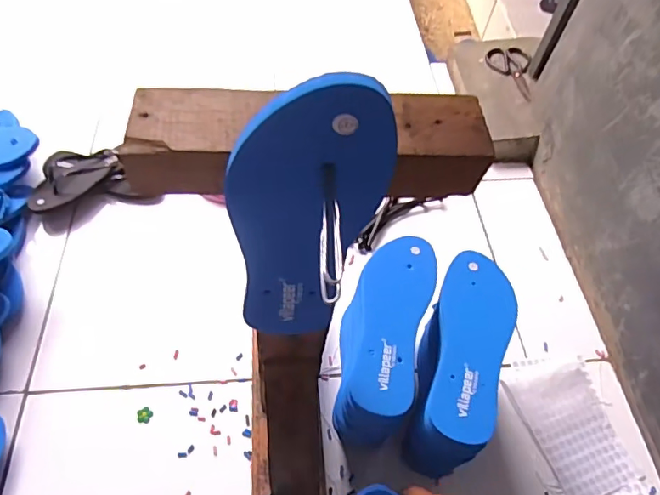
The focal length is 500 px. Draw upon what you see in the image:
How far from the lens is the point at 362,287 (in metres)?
0.637

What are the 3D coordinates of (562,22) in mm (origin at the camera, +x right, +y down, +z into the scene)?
(440, -426, 949)

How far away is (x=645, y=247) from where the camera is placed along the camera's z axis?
29.79 inches

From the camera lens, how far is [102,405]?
743 millimetres

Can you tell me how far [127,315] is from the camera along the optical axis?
0.838 metres

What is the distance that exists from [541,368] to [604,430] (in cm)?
11.7

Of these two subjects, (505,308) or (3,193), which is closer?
(505,308)

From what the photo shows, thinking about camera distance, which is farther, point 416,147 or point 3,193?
point 3,193

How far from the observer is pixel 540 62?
41.55 inches

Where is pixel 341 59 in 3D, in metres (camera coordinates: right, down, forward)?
(0.030, -0.490, 1.284)

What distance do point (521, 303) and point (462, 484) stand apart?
330 mm

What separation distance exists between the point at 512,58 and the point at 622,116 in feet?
1.384

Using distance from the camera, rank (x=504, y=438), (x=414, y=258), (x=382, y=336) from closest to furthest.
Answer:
(x=382, y=336), (x=414, y=258), (x=504, y=438)

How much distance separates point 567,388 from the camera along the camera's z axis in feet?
2.608

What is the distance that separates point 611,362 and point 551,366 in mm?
103

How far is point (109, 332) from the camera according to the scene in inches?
32.16

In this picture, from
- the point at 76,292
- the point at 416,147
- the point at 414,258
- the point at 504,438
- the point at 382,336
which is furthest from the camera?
the point at 76,292

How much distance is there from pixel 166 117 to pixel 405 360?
0.405m

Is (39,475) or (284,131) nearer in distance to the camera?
(284,131)

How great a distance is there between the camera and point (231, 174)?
0.274 metres

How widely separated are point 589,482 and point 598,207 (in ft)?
1.409

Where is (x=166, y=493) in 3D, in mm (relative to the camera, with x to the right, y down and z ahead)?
(-224, 337, 685)

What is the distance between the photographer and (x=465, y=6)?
160.7 cm
